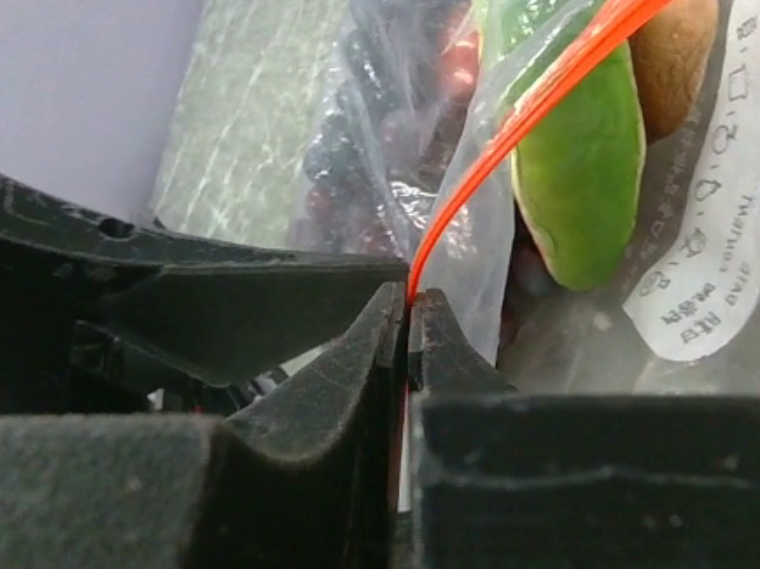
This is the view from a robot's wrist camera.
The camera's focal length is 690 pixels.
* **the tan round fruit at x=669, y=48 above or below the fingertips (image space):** Above.
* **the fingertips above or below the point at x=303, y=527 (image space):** Above.
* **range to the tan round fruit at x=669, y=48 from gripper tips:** 128 mm.
